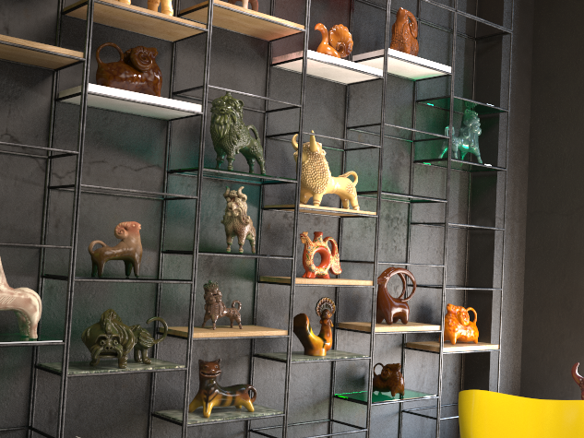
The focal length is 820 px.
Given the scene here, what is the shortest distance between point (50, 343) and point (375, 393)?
1820 mm

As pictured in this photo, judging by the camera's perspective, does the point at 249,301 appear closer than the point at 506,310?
Yes

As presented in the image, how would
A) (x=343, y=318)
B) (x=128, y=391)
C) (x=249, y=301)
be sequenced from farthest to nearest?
(x=343, y=318)
(x=249, y=301)
(x=128, y=391)

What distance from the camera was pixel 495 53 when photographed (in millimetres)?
4673

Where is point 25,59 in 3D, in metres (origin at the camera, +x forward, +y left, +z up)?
(3.05, 0.97, 0.58)

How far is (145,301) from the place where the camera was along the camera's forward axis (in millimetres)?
3429

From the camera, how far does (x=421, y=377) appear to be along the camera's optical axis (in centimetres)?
446

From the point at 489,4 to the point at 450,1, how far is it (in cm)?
27

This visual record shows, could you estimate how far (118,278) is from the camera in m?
3.07

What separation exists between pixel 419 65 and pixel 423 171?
2.09 ft

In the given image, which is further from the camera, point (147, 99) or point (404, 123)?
point (404, 123)

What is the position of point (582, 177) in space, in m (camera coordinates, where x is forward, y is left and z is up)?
(4.49, -1.64, 0.23)

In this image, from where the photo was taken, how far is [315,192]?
3717mm

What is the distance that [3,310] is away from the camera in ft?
9.46

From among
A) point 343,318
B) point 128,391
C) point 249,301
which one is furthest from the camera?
point 343,318

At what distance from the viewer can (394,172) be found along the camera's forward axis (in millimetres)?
4341

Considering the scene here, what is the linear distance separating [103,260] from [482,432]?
1608 millimetres

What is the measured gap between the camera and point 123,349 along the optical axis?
3092 millimetres

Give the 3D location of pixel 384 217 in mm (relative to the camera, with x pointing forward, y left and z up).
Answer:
(4292, -488, 10)

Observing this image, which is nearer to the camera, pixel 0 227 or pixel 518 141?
pixel 0 227

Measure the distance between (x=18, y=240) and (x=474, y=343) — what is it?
2.52 m

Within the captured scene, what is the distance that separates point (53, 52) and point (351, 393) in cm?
220

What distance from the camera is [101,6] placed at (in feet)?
10.1
